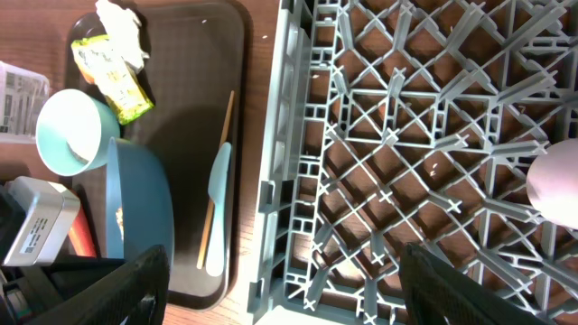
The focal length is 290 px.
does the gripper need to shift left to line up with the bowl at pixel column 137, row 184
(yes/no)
yes
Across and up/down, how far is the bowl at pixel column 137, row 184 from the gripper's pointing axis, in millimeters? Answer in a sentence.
Shift 133 millimeters to the left and 56 millimeters down.
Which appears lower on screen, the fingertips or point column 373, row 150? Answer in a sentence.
In the shot, the fingertips appear lower than point column 373, row 150.
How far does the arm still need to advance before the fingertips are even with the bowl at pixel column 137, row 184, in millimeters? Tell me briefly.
155 millimeters or so.
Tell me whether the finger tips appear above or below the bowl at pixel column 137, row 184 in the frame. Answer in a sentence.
In the frame, the finger tips are below the bowl at pixel column 137, row 184.
